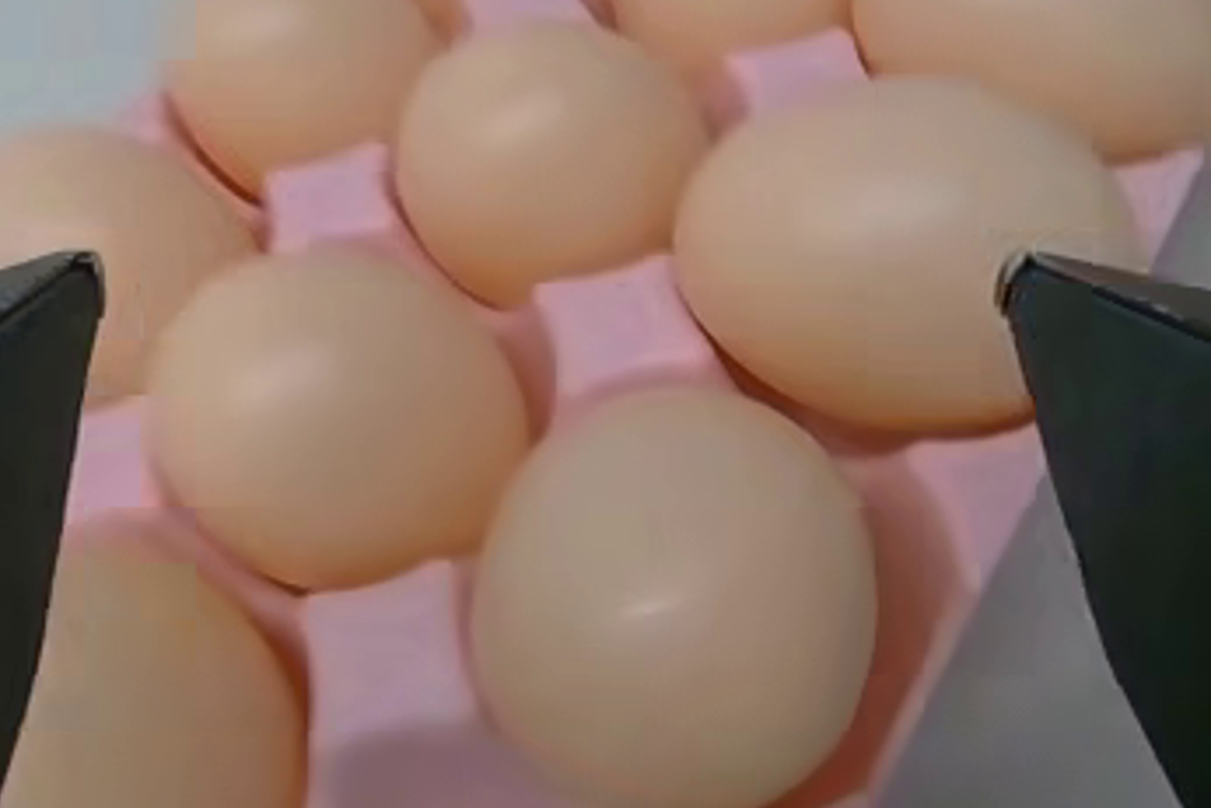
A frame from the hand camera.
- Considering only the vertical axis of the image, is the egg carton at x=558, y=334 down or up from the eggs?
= up
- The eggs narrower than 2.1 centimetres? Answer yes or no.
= No
